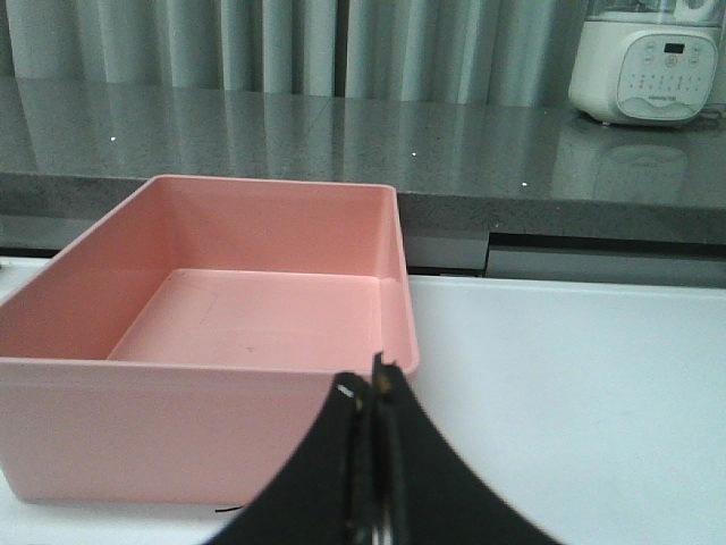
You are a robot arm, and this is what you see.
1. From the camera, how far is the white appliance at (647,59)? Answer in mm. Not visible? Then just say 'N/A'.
880 mm.
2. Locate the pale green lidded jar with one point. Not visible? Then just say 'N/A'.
N/A
